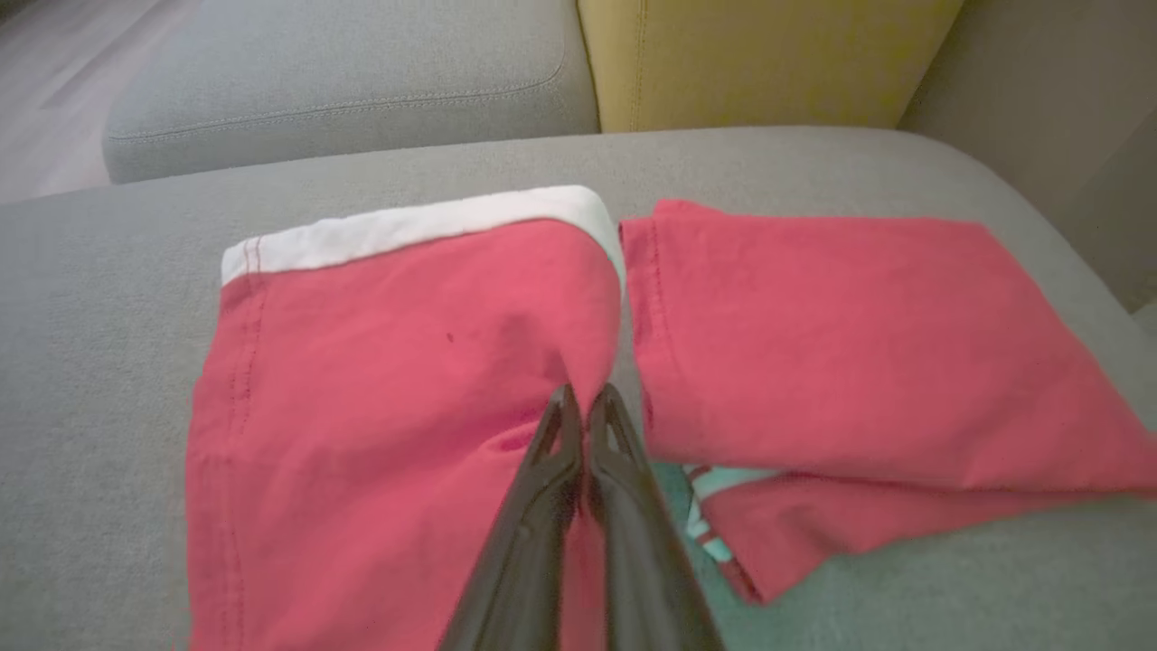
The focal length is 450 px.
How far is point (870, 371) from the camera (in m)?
0.174
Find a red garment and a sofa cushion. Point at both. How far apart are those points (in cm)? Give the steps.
Red garment: pixel (865, 367), depth ≈ 17.5 cm
Sofa cushion: pixel (286, 80), depth ≈ 45.6 cm
Difference in the image plane ≈ 51.8 cm
Depth difference = 45.6 - 17.5 = 28.1 cm
Straight-line distance = √(difference in the image plane² + depth difference²) = √(51.8² + 28.1²) = 58.9 cm
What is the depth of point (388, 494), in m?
0.123
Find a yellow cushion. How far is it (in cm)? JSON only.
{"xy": [700, 61], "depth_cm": 38.7}
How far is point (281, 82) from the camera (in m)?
0.455
